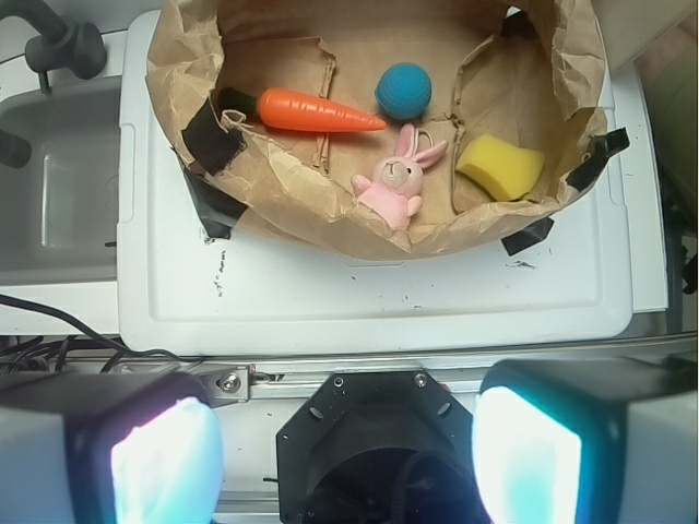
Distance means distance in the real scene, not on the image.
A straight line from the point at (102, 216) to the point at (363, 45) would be 30.7 cm long.
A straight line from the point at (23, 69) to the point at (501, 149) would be 44.8 cm long.
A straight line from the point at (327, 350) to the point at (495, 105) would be 23.6 cm long.
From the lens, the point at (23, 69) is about 31.9 cm away.
